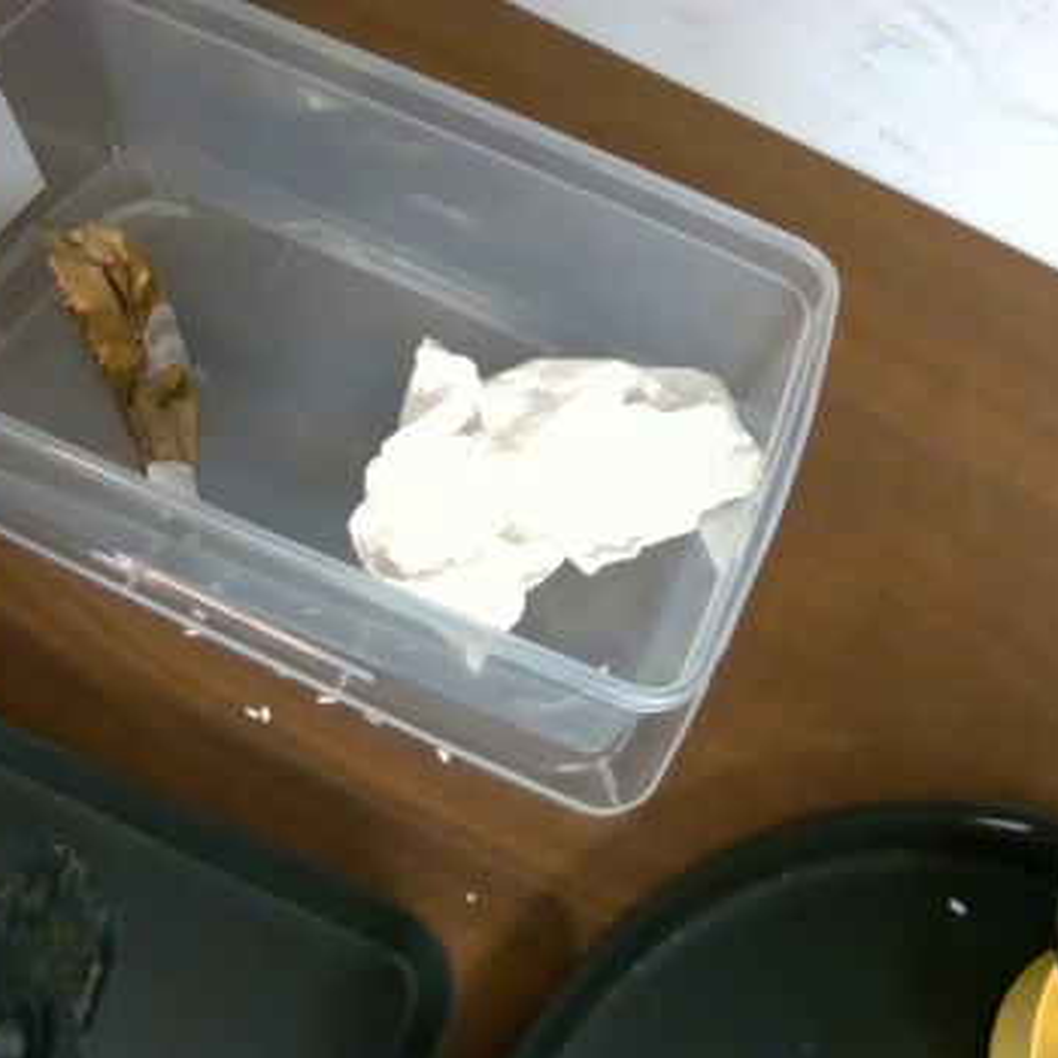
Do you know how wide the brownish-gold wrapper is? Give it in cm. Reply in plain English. About 3.3 centimetres across.
